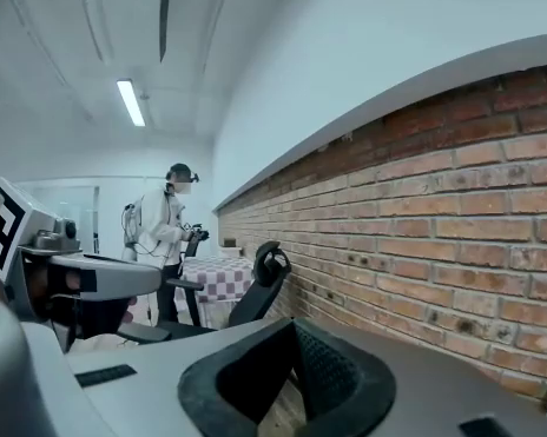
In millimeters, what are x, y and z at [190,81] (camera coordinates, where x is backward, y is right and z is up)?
(-2180, -1244, 1984)

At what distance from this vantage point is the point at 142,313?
6.025ft

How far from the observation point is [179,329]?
3.054ft

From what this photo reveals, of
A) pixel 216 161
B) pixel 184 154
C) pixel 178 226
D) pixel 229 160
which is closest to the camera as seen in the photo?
pixel 178 226

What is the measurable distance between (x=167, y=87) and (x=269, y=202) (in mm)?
2629

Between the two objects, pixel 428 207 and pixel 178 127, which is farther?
pixel 178 127

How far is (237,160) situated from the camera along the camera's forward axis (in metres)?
1.691

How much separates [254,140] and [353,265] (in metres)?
1.069

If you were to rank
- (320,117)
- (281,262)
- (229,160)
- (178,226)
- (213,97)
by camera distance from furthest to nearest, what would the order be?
(213,97) → (229,160) → (178,226) → (281,262) → (320,117)

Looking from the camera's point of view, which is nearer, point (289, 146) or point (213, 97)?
point (289, 146)

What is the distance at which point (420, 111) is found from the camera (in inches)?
14.40

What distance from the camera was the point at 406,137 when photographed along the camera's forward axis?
0.416 metres

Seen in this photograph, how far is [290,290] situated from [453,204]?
0.896m

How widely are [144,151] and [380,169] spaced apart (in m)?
4.454

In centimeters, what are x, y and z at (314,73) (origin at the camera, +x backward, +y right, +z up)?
(-60.9, 14.9, 59.5)

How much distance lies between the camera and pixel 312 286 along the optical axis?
0.799 meters

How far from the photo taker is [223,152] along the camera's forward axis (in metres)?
2.541

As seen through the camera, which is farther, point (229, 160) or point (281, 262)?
point (229, 160)

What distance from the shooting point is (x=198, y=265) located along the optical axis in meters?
1.446

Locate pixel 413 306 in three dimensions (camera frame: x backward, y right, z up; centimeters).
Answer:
(-37.3, 38.6, -24.5)

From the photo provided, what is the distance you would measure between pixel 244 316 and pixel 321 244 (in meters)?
0.456

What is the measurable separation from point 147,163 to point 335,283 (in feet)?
14.077

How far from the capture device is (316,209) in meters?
0.801
